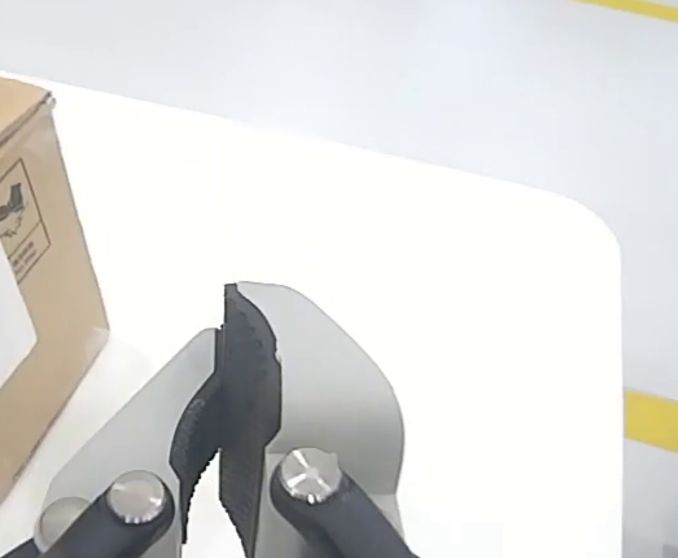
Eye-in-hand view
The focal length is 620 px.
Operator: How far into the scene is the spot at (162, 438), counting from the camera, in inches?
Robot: I'd estimate 3.8 in.
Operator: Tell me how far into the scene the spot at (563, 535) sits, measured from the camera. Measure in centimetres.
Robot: Looks like 31.5 cm.
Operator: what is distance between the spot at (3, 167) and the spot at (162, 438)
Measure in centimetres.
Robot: That's roughly 16.4 cm.
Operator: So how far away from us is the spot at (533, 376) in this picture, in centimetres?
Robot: Depth: 37.4 cm.
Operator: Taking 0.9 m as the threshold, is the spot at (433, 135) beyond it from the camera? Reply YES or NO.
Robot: YES
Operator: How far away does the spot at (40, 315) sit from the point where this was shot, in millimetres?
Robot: About 266 mm from the camera.
